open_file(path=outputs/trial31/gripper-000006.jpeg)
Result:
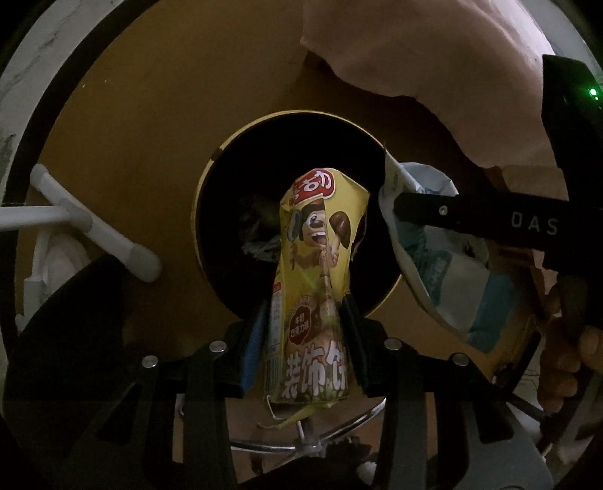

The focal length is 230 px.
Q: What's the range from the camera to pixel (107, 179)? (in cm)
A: About 25.1 centimeters.
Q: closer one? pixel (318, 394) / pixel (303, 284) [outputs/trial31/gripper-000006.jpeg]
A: It looks like pixel (318, 394) is nearer.
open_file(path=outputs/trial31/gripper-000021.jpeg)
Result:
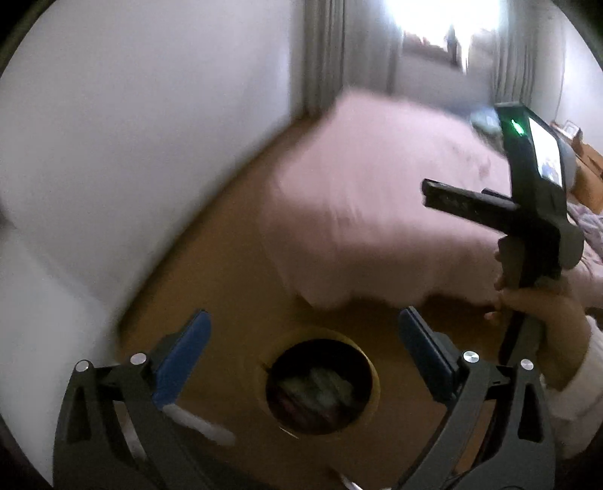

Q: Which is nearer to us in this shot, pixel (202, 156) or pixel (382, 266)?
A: Pixel (382, 266) is nearer the lens.
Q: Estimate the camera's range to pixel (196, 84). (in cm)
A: I'd say 77.4 centimeters.
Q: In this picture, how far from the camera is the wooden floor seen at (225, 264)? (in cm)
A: It's 95.4 centimeters away.
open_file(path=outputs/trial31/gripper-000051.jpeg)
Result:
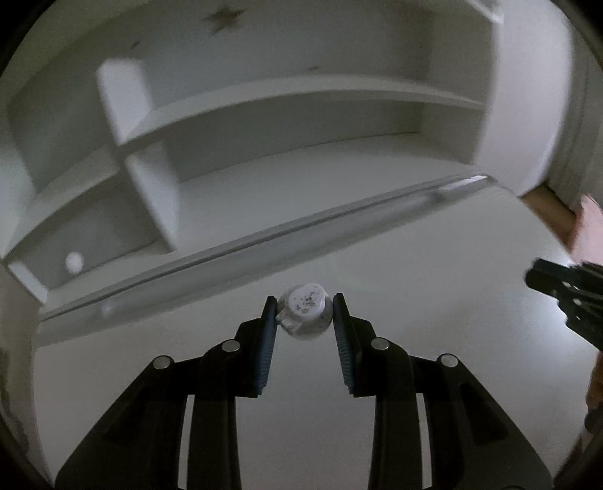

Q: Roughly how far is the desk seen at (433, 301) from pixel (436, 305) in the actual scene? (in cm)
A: About 0.4 centimeters apart.
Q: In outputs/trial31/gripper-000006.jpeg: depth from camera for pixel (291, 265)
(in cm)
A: It's 10.6 centimeters away.
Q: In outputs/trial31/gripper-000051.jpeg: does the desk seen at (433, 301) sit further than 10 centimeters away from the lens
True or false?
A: true
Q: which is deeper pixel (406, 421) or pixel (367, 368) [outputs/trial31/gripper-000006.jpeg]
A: My answer is pixel (367, 368).
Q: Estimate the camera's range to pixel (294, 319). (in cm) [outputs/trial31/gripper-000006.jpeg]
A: It's roughly 9.2 centimeters from the lens.
